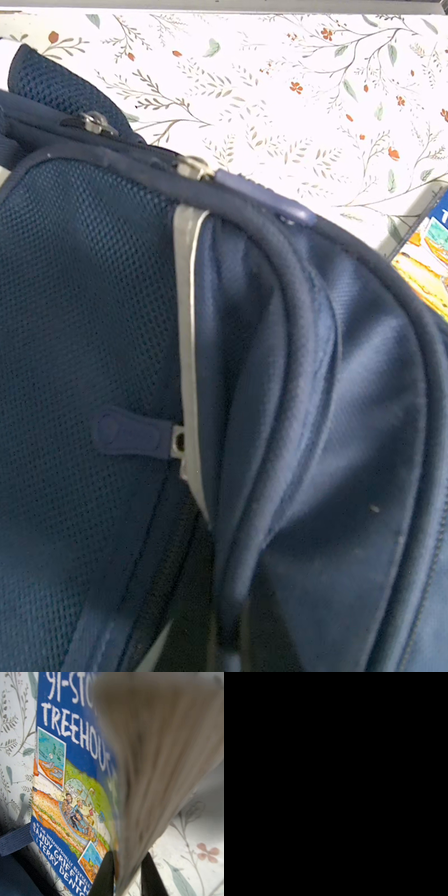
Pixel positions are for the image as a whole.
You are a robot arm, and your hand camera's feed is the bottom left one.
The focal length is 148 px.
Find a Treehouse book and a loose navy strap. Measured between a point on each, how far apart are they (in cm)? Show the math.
Treehouse book: pixel (72, 775), depth ≈ 11.1 cm
Loose navy strap: pixel (13, 839), depth ≈ 21.0 cm
Gap in the image plane ≈ 14.8 cm
Depth gap = 21.0 − 11.1 = 9.9 cm
Straight-line distance = √(gap in the image plane² + depth gap²) = √(14.8² + 9.9²) = 17.8 cm
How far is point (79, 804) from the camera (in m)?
0.113
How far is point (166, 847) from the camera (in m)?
0.112
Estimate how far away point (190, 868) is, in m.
0.106
